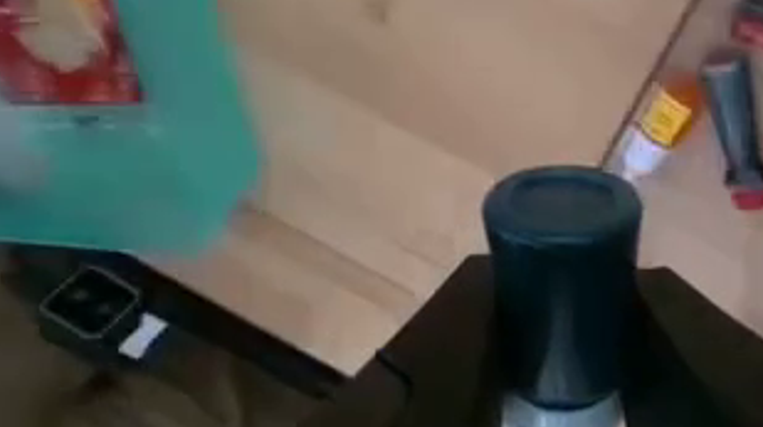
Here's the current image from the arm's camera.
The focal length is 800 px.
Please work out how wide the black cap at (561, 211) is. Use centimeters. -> 1.6 centimeters.
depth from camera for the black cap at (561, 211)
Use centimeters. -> 9.2 centimeters.
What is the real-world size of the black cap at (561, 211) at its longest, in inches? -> 1.1 inches.
